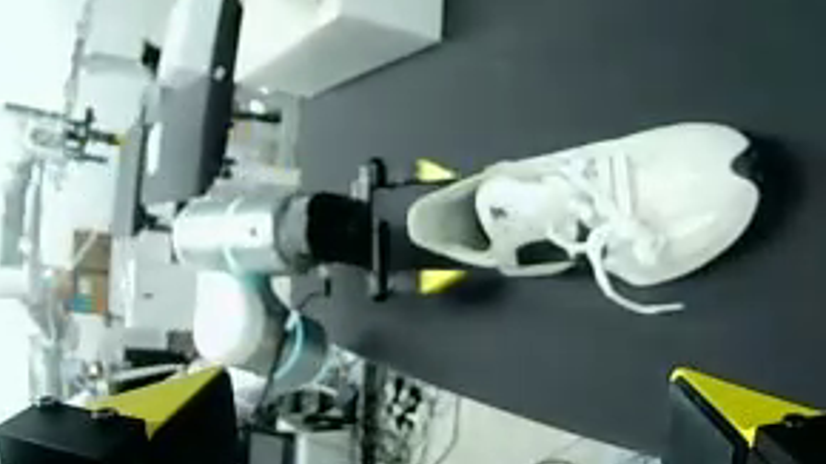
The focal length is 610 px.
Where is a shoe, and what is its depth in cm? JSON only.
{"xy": [642, 206], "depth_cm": 39.1}
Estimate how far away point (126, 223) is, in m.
2.92
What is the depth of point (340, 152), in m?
0.90
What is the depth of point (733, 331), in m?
0.39
